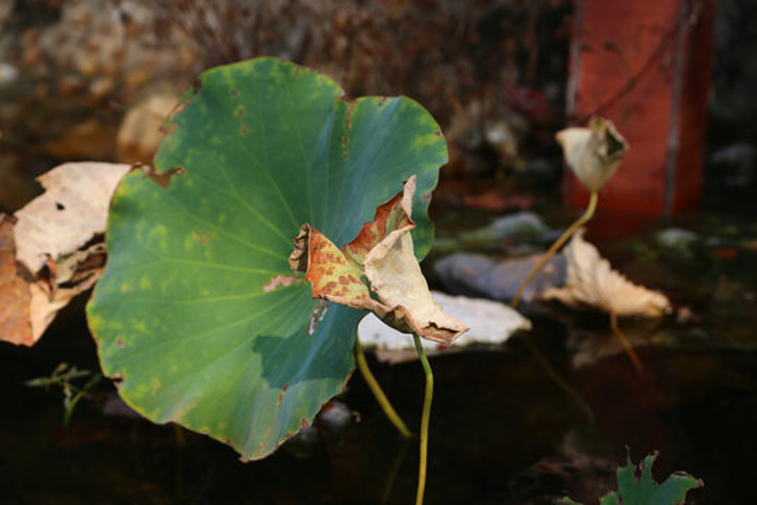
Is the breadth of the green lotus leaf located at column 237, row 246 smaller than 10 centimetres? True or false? false
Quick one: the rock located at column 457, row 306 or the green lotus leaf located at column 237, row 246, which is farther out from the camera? the rock
